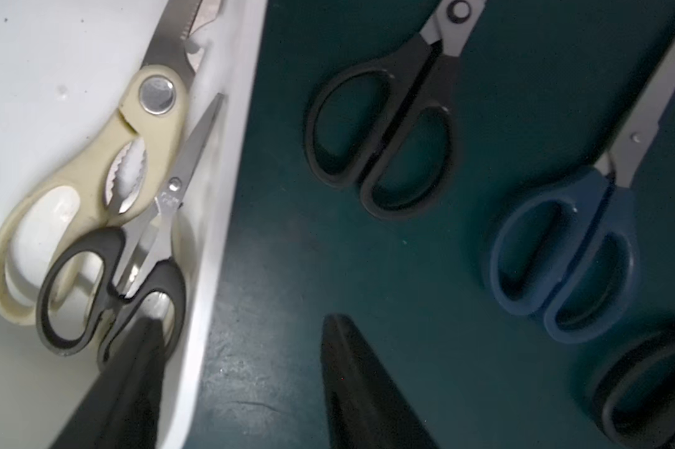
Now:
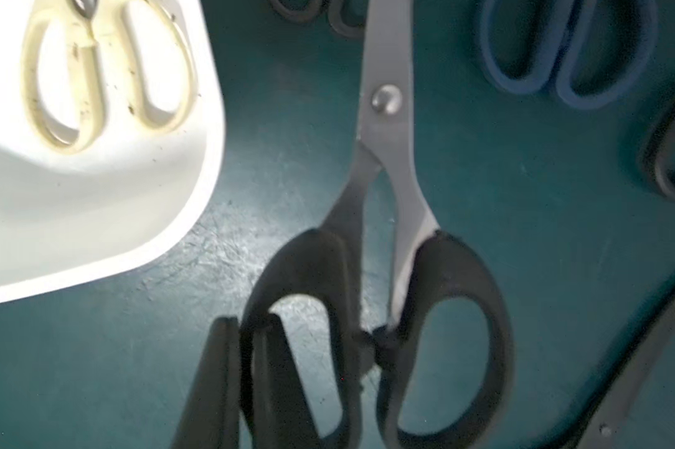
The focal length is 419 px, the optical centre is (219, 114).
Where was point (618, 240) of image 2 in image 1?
out of view
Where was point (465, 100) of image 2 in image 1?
[460, 299]
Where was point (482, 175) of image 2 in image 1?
[456, 371]
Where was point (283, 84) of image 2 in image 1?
[296, 234]
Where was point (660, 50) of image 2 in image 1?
[630, 303]
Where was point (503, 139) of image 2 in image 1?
[483, 344]
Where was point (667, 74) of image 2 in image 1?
[631, 326]
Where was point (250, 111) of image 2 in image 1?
[256, 250]
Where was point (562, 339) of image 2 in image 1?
out of view
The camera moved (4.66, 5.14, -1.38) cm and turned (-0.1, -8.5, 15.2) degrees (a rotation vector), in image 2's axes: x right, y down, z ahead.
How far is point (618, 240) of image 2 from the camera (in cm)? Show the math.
In image 1: out of view, so can't triangulate
Depth by eye: about 18.8 cm
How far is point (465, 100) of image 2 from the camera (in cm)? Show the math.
In image 1: (460, 299)
Lens distortion: small, but non-square pixels can throw off triangulation
Depth by eye: about 19.2 cm
